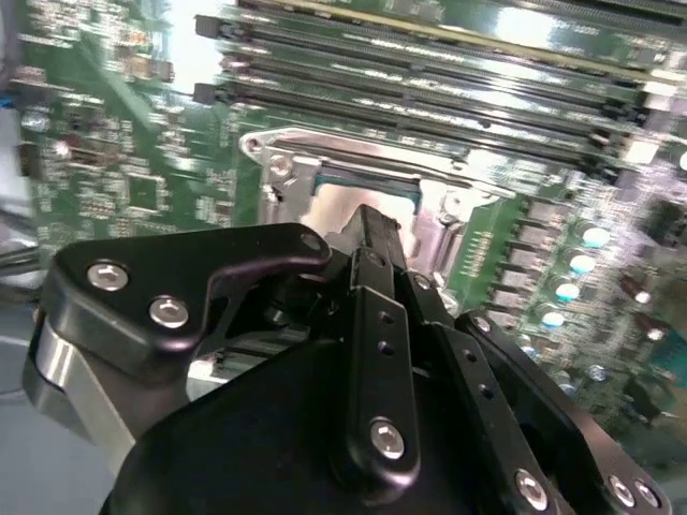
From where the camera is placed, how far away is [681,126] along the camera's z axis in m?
0.155

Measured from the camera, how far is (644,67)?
0.480 feet

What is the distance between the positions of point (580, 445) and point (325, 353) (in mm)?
55

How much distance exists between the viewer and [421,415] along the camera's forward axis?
0.265 ft

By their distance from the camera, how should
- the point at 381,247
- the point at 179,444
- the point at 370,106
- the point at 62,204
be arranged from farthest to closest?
the point at 62,204 > the point at 370,106 > the point at 381,247 > the point at 179,444

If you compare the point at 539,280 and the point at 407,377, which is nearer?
the point at 407,377

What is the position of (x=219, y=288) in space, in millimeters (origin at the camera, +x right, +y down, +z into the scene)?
(-25, 7, 86)

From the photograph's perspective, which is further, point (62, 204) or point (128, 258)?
point (62, 204)

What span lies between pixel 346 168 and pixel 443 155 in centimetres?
3.8

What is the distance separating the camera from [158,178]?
17.8 cm

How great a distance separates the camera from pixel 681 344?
192 millimetres

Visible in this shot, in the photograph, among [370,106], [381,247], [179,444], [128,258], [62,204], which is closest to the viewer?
[179,444]

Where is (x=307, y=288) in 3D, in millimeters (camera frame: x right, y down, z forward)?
(-9, 8, 108)

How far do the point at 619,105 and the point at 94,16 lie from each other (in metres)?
0.189

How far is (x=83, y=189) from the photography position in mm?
182

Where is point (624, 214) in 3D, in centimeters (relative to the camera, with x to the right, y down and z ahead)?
(11.5, -1.7, 17.2)

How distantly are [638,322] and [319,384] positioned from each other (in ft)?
0.593

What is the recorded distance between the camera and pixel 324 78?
154 mm

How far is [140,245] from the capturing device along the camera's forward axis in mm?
81

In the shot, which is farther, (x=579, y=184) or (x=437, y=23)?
(x=579, y=184)

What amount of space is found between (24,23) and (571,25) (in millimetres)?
194

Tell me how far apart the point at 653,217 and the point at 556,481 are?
134 millimetres

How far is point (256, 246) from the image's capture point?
9.9cm
